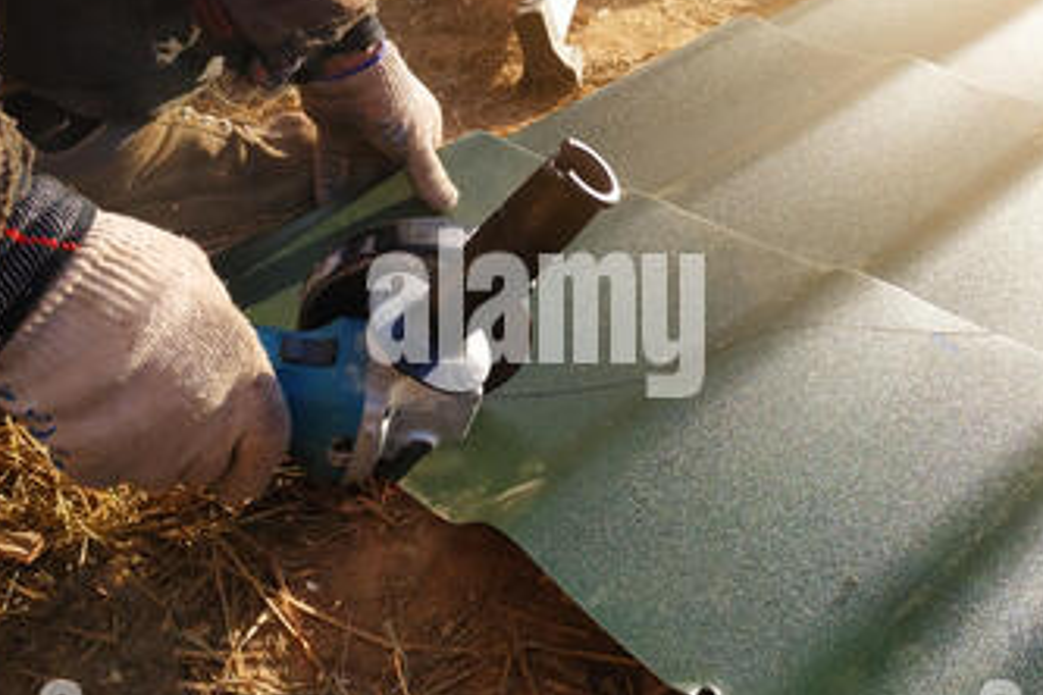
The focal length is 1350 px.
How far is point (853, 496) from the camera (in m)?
0.645
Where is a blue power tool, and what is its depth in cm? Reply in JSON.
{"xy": [433, 386], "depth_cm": 67.5}
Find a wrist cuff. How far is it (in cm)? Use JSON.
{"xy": [339, 48], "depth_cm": 87.0}
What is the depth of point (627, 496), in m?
0.665
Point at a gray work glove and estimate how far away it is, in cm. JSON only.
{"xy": [145, 370], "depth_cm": 58.5}
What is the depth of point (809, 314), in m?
0.739
